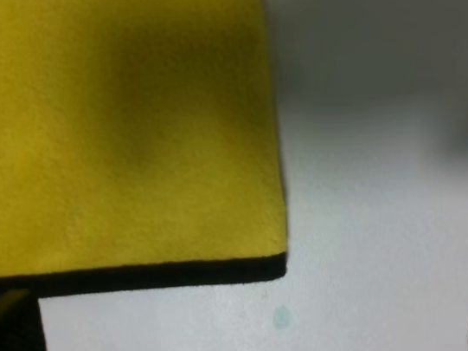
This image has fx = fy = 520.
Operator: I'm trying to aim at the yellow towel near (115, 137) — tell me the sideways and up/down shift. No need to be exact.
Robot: Left 4 centimeters / up 2 centimeters.
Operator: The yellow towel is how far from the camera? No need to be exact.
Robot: 18 centimeters.
